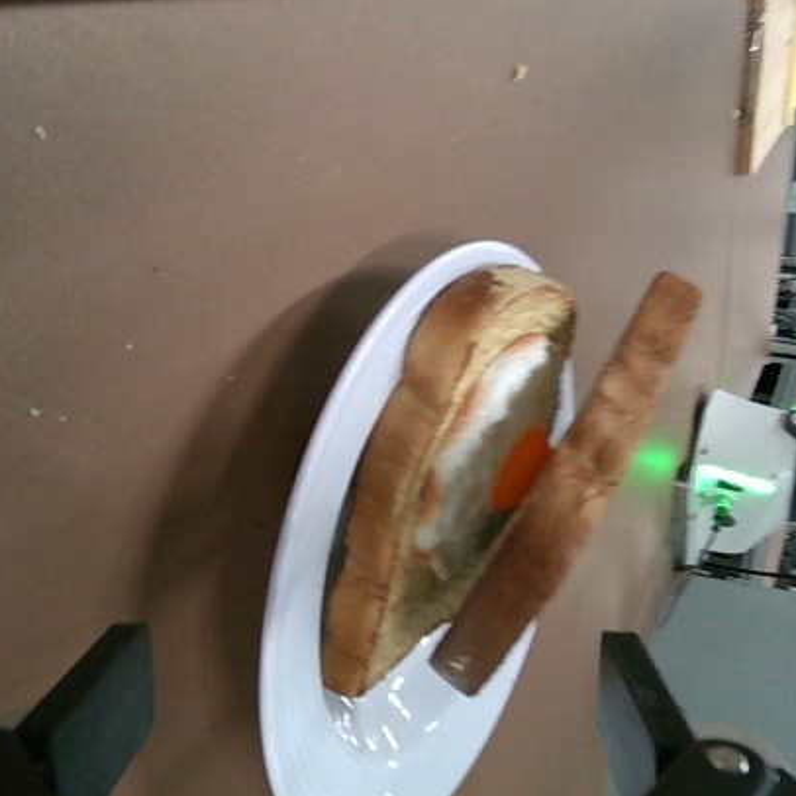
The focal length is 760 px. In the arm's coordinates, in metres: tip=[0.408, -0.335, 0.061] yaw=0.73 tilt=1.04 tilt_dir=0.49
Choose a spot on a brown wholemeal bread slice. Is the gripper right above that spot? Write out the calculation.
Brown wholemeal bread slice: at (561, 512)
Going straight down, the gripper lands at: (160, 588)
Error right in the image ~ 0.064 m
Error up in the image ~ 0.013 m
Image right, in the arm's axes = (cos(yaw), sin(yaw)) = (cos(0.73), sin(0.73)) = (0.745, 0.667)
Image up, in the arm's axes = (-sin(yaw), cos(yaw)) = (-0.667, 0.745)
Move = error right * image right + error up * image up = 0.064 * (0.745, 0.667) + 0.013 * (-0.667, 0.745) = (0.039, 0.052) m
New position = tip + move = (0.408, -0.335) + (0.039, 0.052) = (0.447, -0.283) m
Length of the move = sqrt(0.039**2 + 0.052**2) = 0.065 m
Lined up (within 0.02 m)? 0.065 >= 0.02, so no
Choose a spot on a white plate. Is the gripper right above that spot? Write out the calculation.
White plate: at (365, 769)
Going straight down, the gripper lands at: (160, 588)
Error right in the image ~ 0.053 m
Error up in the image ~ -0.091 m
Image right, in the arm's axes = (cos(yaw), sin(yaw)) = (cos(0.73), sin(0.73)) = (0.745, 0.667)
Image up, in the arm's axes = (-sin(yaw), cos(yaw)) = (-0.667, 0.745)
Move = error right * image right + error up * image up = 0.053 * (0.745, 0.667) + (-0.091) * (-0.667, 0.745) = (0.100, -0.032) m
New position = tip + move = (0.408, -0.335) + (0.100, -0.032) = (0.508, -0.367) m
Length of the move = sqrt(0.100**2 + (-0.032)**2) = 0.105 m
Lined up (within 0.02 m)? 0.105 >= 0.02, so no
